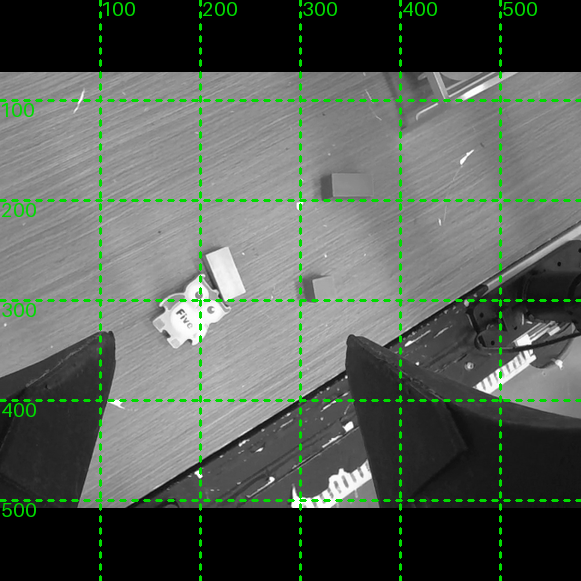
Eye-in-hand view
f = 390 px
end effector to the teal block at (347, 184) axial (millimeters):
272
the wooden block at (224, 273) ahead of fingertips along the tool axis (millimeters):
180
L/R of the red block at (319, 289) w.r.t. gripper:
right
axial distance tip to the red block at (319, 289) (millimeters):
184
